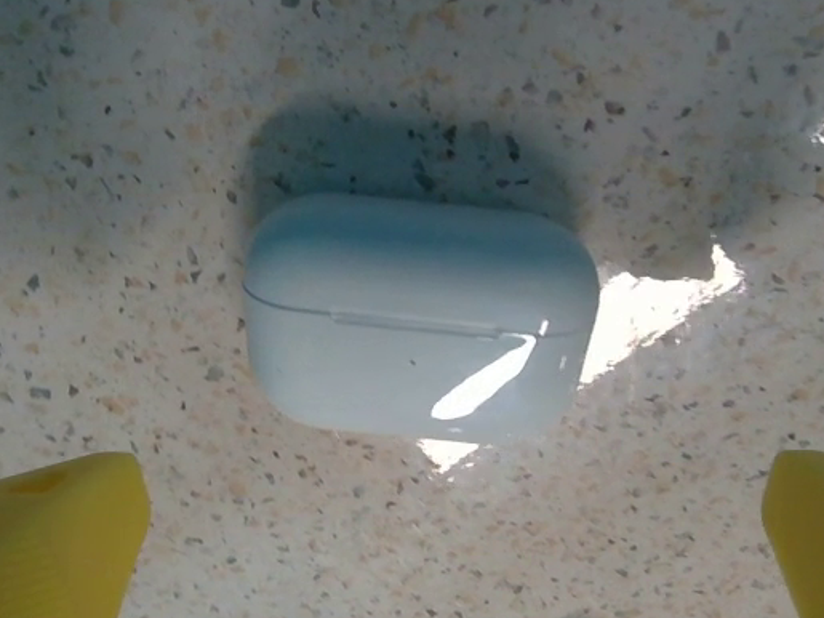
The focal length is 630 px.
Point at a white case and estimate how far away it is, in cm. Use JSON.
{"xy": [418, 317], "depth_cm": 10.1}
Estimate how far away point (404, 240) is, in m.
0.100
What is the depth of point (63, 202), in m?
0.115
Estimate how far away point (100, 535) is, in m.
0.083
